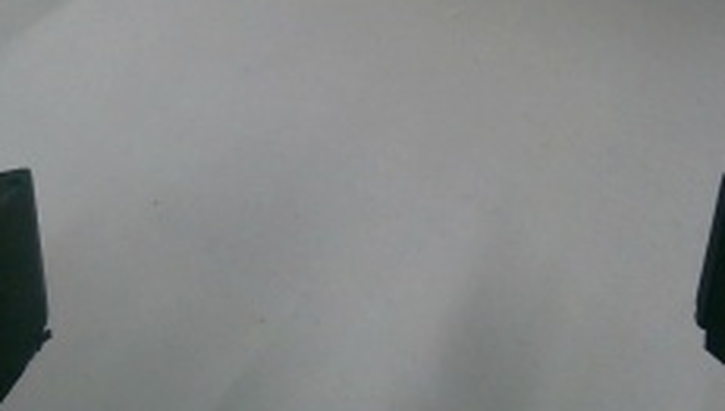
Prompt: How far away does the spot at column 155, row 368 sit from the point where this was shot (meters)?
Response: Somewhere near 0.139 meters.

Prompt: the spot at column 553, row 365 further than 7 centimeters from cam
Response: yes

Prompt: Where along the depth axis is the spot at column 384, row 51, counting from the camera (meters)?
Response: Roughly 0.206 meters from the viewpoint.

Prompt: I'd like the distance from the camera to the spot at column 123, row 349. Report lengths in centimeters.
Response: 14.0 centimeters from the camera.

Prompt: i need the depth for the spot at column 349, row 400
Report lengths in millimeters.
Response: I'd estimate 143 millimeters.

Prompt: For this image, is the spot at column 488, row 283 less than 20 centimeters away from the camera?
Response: yes

